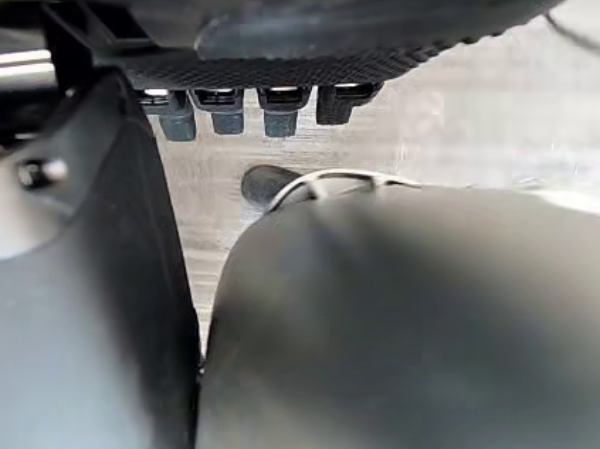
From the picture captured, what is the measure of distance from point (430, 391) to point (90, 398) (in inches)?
2.03

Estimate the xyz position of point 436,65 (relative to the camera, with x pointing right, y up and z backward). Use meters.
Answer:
(0.194, 0.230, -0.636)

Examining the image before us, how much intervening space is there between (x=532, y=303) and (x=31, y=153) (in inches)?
3.40

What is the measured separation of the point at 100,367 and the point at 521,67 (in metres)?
0.723

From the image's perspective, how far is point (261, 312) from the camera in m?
0.088

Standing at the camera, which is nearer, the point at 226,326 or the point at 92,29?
the point at 92,29

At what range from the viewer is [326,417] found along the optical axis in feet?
0.226

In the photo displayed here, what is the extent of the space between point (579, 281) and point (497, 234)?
0.019 m

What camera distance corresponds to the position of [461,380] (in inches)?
2.85

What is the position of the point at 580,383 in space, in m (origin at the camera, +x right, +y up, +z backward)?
(0.042, -0.024, -0.071)

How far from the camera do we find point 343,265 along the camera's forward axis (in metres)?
0.096

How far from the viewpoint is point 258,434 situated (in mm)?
70

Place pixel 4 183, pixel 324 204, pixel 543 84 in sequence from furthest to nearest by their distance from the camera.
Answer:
pixel 543 84 → pixel 324 204 → pixel 4 183

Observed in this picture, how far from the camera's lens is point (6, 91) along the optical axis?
0.052 metres

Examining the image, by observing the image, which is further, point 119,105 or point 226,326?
point 226,326

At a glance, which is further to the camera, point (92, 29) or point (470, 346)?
point (470, 346)

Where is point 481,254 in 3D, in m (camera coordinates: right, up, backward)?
(0.038, -0.006, -0.097)

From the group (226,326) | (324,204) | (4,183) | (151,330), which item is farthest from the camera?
(324,204)

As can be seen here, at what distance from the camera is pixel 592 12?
2.095ft

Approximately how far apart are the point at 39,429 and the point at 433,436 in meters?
0.057

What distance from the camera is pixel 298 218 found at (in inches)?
4.77

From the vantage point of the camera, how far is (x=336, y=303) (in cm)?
8.6

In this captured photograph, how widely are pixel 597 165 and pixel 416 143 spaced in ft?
0.872
